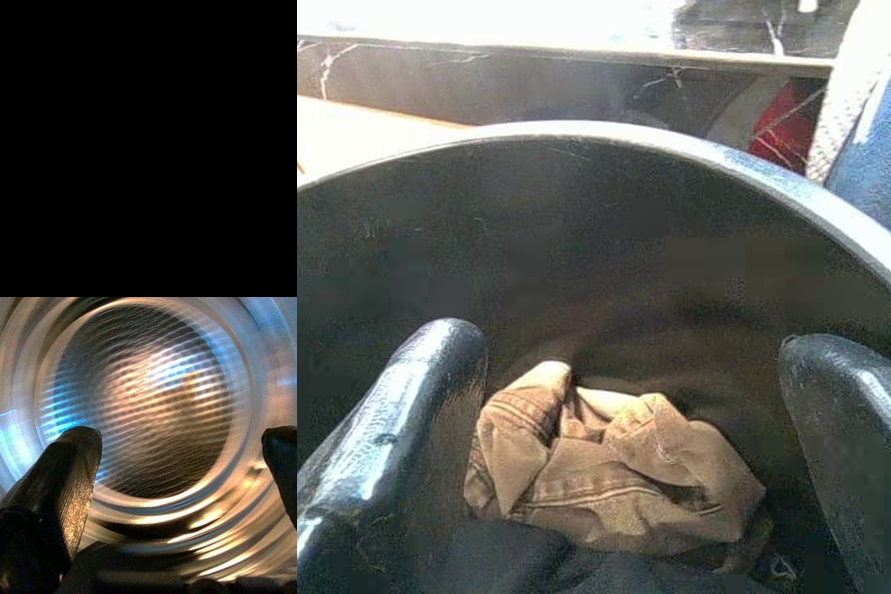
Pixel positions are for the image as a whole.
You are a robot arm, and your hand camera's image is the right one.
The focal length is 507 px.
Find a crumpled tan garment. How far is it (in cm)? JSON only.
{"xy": [612, 471], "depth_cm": 23.0}
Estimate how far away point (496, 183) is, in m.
0.18
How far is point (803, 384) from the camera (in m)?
0.10
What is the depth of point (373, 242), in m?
0.20
